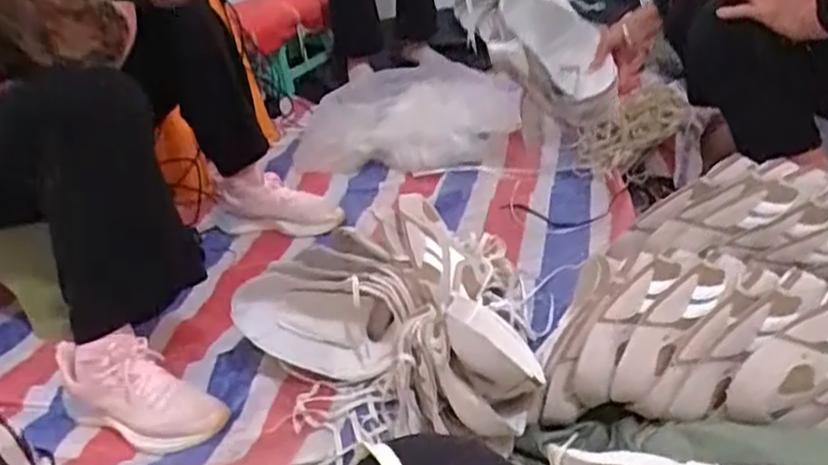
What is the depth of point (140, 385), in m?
0.990
